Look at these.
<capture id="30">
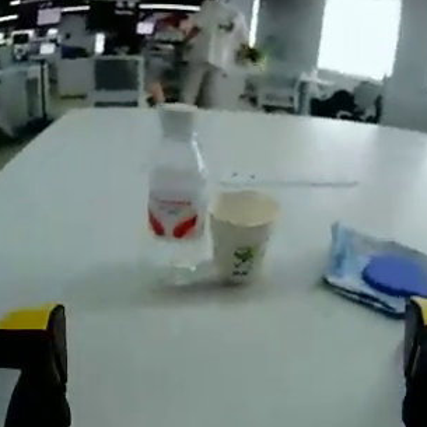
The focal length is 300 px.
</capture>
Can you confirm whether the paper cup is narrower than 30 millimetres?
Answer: no
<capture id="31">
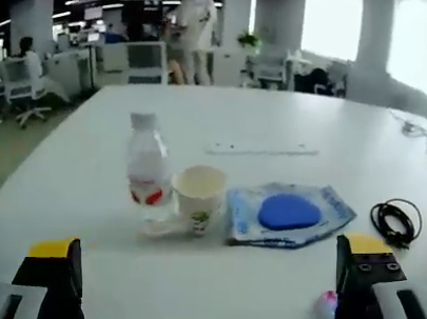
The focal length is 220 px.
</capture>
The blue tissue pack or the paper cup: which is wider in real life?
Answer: the blue tissue pack
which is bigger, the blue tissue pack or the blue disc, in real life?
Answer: the blue tissue pack
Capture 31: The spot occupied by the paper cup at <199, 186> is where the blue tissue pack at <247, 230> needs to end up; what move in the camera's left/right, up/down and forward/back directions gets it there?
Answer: left by 68 millimetres, up by 71 millimetres, back by 13 millimetres
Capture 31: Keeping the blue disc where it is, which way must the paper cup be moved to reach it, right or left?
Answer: right
